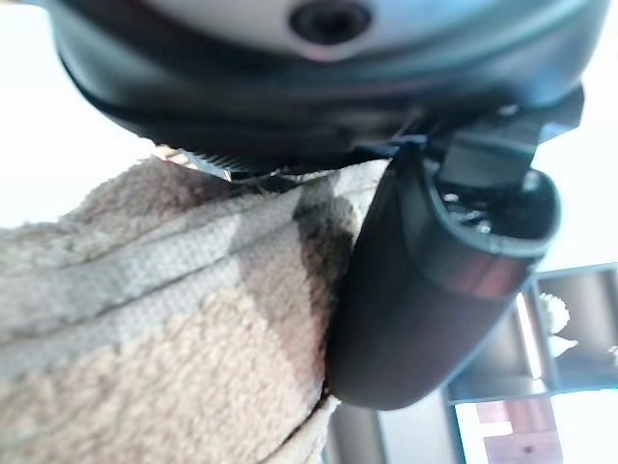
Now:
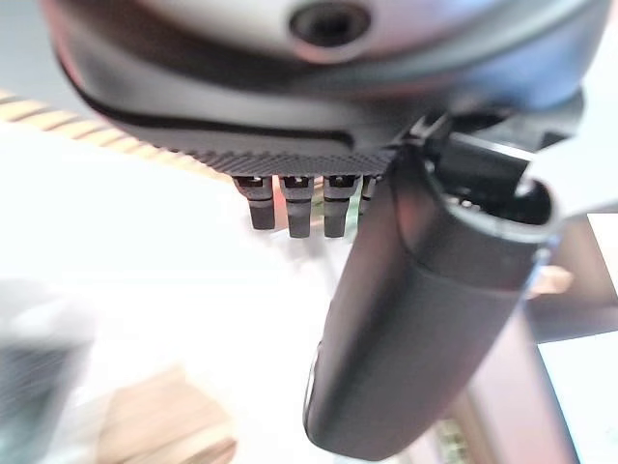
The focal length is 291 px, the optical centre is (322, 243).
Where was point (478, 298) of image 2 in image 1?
on the gripper
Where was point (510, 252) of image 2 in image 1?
on the gripper
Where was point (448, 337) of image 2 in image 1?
on the gripper
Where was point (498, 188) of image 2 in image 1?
on the gripper
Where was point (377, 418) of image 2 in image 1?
on the gripper
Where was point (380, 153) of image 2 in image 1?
on the gripper
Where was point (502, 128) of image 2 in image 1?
moved
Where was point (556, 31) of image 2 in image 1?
on the gripper
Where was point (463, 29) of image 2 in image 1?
on the gripper
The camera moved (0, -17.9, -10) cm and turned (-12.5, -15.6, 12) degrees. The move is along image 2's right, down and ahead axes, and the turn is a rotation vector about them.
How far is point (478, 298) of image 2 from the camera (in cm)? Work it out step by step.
Same point in image 1: it moves with the camera, so can't triangulate
Depth by eye ≈ 4.9 cm
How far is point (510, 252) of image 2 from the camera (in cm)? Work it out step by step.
Same point in image 1: it moves with the camera, so can't triangulate
Depth by eye ≈ 4.5 cm
